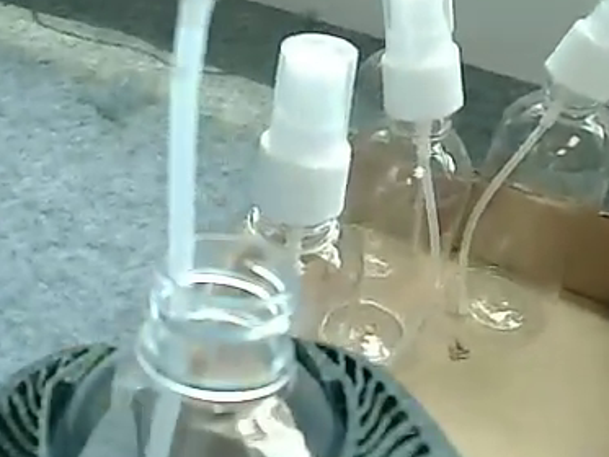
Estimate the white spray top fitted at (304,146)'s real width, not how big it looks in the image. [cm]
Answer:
Approx. 2 cm.
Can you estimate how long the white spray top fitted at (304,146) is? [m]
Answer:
Approx. 0.04 m.
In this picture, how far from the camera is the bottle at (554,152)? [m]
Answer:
Approx. 0.25 m.
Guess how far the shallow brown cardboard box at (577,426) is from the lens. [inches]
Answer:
Approx. 10 in.
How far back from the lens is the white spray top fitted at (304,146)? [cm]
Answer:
Approx. 17 cm.
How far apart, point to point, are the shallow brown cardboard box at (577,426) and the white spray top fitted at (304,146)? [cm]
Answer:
Approx. 17 cm.
